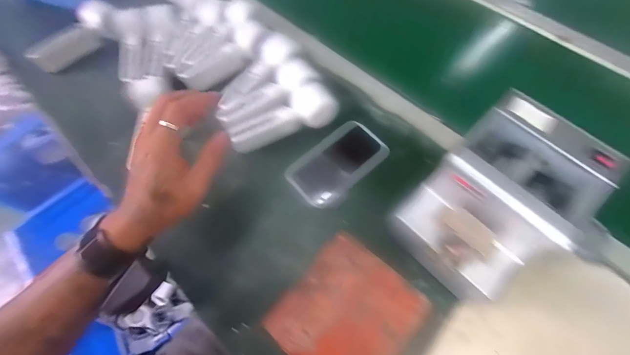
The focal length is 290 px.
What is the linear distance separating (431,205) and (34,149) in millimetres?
1067

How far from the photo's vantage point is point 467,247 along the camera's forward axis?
0.31 meters

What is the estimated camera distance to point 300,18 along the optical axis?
1.08 meters

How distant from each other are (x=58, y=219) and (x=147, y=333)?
413 millimetres

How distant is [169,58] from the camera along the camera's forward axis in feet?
1.54

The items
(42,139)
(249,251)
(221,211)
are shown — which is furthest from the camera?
(42,139)

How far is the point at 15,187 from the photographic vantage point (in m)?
0.89

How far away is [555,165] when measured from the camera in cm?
29.0

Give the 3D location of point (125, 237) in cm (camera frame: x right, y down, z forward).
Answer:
(-19.0, 6.0, 29.4)

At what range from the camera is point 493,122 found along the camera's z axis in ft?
1.00

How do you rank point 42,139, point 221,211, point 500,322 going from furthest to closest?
point 42,139, point 221,211, point 500,322

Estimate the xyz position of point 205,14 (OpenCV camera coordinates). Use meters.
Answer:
(-0.196, -0.292, 0.524)

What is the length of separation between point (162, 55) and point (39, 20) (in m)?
0.26

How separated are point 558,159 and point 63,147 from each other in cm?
111.9

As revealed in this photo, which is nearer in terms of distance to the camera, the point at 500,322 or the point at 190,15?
the point at 500,322

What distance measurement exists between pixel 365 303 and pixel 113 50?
0.55 m

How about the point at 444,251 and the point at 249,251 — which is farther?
the point at 249,251

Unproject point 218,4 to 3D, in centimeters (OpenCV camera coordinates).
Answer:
(-17.3, -31.0, 52.4)

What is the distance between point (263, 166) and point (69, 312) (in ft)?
0.94

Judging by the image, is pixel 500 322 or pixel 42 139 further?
pixel 42 139

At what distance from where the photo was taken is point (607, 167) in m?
0.27

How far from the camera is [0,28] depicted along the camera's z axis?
0.44m

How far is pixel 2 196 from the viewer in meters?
0.90
